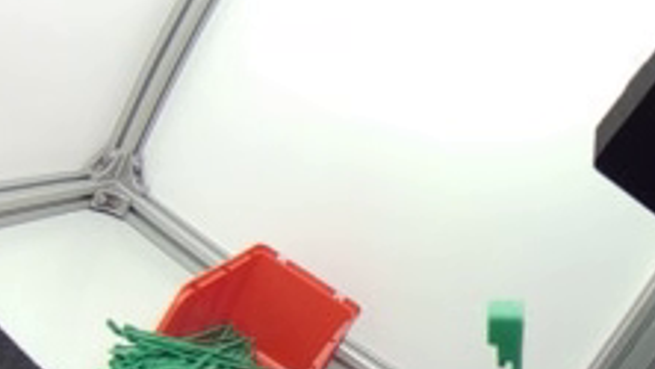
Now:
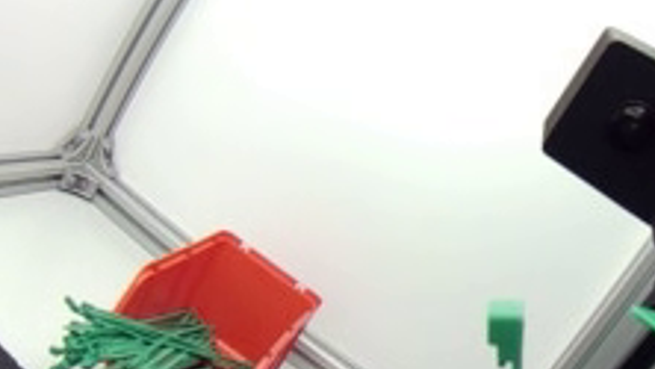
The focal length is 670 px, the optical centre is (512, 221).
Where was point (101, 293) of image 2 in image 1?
[143, 314]
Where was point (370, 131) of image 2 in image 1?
[401, 137]
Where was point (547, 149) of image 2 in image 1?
[598, 165]
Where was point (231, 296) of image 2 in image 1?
[270, 309]
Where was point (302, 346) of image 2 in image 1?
[344, 356]
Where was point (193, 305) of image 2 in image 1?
[232, 320]
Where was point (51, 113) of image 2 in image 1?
[77, 134]
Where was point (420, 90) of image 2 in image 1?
[449, 94]
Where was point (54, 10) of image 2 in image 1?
[77, 31]
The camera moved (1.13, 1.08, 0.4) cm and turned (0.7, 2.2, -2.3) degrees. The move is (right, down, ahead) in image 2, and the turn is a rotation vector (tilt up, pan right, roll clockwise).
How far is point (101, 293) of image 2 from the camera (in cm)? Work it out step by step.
Same point in image 1: (143, 314)
Lens distortion: too large to triangulate
Depth ≈ 64.2 cm
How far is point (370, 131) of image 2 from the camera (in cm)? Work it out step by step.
Same point in image 1: (401, 137)
Lens distortion: small
With the camera's turn undone = (401, 137) rotated by (-0.7, -2.2, 2.3) degrees = (378, 140)
Disparity in y = 140 − 131 = 9 px, too small to triangulate
Depth ≈ 80.7 cm
